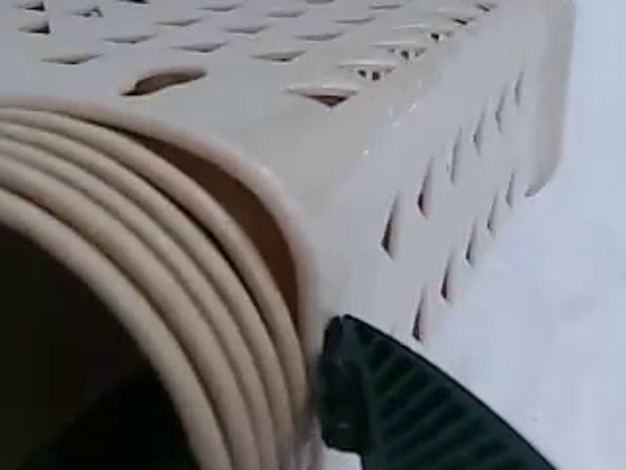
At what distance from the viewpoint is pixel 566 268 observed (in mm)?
312

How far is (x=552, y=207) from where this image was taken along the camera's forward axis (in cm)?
31.5

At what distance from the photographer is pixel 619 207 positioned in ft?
1.032

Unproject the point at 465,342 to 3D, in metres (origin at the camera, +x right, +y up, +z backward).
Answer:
(0.054, -0.038, -0.311)

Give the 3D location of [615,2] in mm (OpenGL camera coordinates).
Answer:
(114, 87, -325)

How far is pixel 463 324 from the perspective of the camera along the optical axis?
31.2cm

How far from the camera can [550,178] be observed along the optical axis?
0.316 m

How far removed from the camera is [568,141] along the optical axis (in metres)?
0.318

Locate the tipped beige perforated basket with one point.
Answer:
[357, 45]

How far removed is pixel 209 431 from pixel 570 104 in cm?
25.0

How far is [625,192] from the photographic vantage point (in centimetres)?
31.5

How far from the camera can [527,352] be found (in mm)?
309
